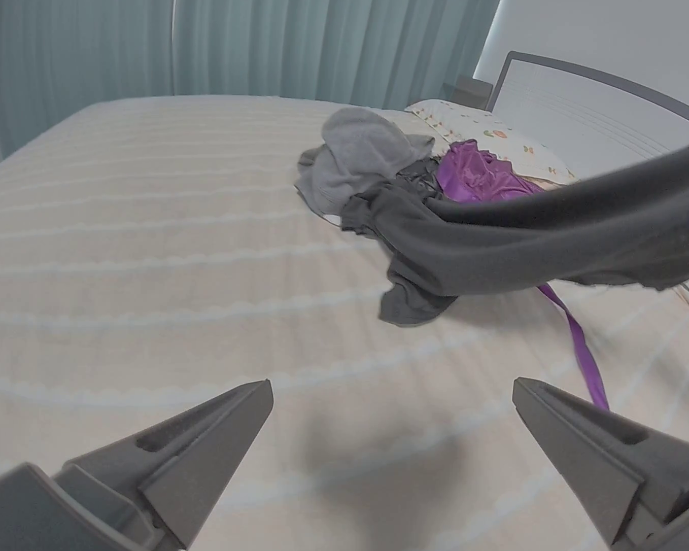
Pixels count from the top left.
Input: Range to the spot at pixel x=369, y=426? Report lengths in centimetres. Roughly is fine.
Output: Looks like 19 centimetres.
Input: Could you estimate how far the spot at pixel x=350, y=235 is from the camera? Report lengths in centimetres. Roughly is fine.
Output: It's 35 centimetres away.
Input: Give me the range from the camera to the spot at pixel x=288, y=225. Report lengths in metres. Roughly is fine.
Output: It's about 0.34 metres away.
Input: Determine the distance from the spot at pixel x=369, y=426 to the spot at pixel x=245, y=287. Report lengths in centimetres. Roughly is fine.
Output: Approximately 17 centimetres.
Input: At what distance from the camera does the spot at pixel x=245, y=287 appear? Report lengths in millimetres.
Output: Depth: 266 millimetres.
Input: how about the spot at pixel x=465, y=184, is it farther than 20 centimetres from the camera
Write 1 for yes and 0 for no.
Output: 1
